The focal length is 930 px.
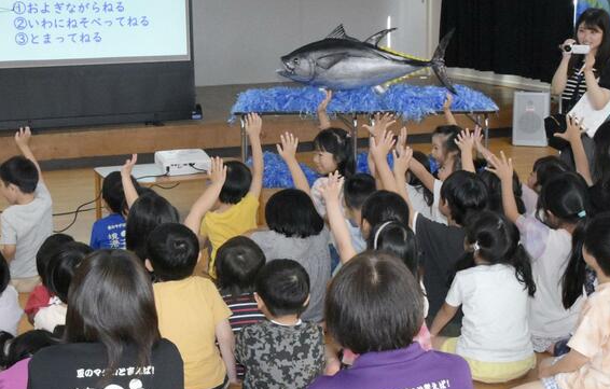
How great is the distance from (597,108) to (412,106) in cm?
104

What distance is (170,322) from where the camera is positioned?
269 centimetres

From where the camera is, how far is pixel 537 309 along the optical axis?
3.36 m

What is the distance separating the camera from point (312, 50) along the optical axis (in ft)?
17.0

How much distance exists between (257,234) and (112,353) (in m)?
1.70

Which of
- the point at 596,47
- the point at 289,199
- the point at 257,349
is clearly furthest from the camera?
the point at 596,47

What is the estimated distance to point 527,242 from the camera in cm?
333

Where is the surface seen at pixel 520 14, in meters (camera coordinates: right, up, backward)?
(1.98, 1.66, -8.67)

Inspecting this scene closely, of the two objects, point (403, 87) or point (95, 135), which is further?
point (95, 135)

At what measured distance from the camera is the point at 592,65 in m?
4.83

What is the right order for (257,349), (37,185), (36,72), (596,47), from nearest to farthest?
(257,349) < (37,185) < (596,47) < (36,72)

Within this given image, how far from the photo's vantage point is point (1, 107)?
6384 mm

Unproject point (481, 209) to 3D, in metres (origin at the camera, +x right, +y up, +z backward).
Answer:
(0.63, -0.05, -3.38)

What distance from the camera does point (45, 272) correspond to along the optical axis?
2.85 metres

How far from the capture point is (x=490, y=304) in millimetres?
2978

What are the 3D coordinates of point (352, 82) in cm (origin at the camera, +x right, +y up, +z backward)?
(27, 63, -523)

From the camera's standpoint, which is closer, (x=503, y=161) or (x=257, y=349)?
(x=257, y=349)

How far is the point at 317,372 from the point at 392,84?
3.06 m

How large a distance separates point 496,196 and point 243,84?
5900mm

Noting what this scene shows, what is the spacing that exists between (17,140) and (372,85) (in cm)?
218

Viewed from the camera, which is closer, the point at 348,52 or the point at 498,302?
the point at 498,302

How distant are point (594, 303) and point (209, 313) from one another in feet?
3.61

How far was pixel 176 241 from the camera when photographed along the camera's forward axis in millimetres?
2671
